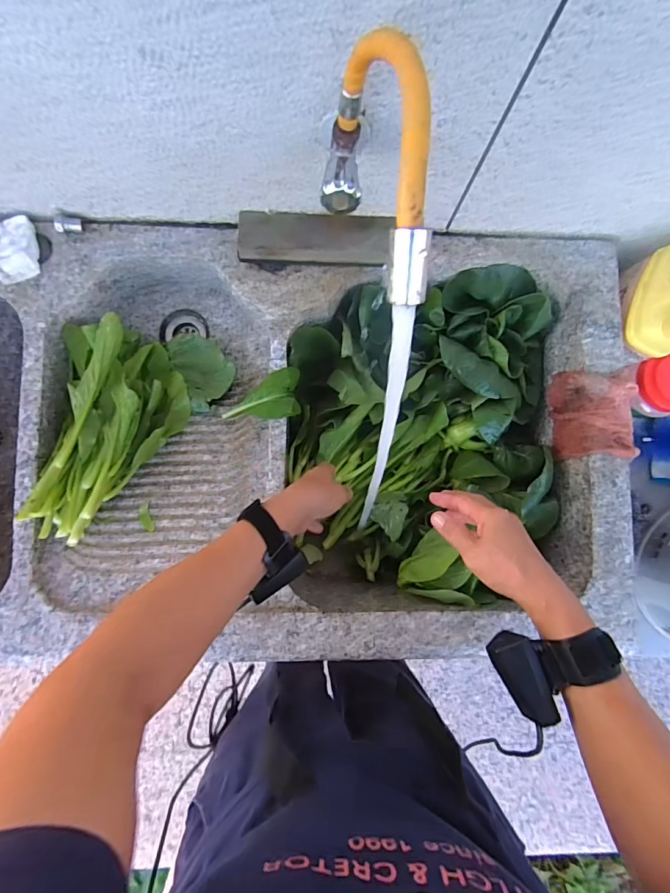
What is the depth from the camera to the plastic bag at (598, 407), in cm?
57.9
